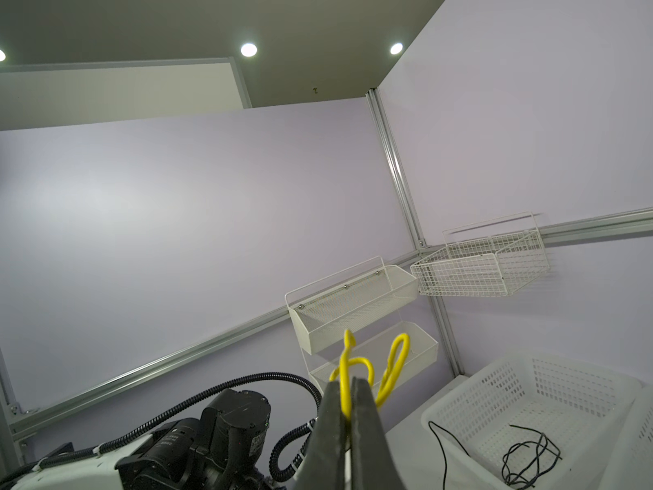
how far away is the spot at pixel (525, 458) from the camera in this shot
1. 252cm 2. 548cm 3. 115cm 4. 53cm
4
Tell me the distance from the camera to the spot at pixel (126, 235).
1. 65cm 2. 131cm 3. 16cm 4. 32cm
1
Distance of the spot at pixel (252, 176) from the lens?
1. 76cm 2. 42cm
1
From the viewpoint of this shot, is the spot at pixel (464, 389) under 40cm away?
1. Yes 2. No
2
